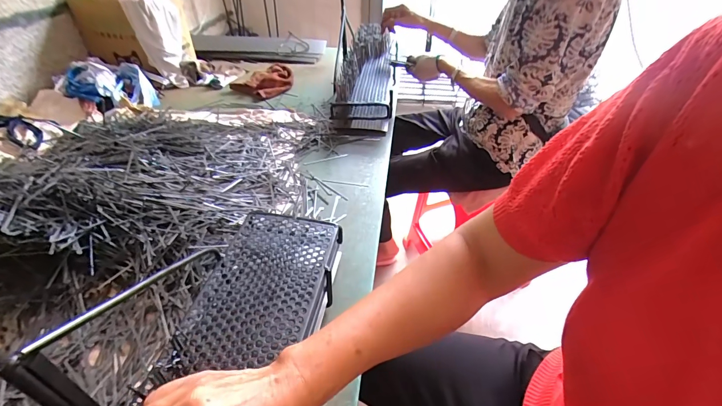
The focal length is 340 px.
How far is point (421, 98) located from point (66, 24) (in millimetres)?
2110

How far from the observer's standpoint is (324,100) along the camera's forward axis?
110.1 cm

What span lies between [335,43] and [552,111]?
1.911 m

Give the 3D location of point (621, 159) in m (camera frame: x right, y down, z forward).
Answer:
(0.173, -0.029, 0.229)

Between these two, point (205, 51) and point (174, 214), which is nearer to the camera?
point (174, 214)

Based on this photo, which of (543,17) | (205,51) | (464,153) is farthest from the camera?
(205,51)

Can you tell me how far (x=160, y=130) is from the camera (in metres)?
0.779

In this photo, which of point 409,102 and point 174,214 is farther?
point 409,102

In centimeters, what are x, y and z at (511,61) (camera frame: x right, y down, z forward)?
(33.6, -31.7, 76.9)

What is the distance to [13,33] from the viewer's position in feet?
3.259

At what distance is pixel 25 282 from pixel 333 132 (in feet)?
2.204

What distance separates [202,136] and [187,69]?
516 millimetres

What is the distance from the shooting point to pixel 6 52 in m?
0.985

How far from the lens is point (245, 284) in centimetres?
43.5

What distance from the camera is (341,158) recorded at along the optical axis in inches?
33.03

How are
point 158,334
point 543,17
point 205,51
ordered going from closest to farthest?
1. point 158,334
2. point 543,17
3. point 205,51

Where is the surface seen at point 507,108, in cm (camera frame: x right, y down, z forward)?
(34.9, -22.4, 81.9)

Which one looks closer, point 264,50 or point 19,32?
point 19,32

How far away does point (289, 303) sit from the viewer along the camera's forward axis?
0.415 m

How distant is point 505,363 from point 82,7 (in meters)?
1.537

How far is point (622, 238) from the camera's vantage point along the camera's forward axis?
0.238 m

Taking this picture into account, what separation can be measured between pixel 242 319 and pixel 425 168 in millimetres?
659

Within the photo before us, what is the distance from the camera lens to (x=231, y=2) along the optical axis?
83.17 inches
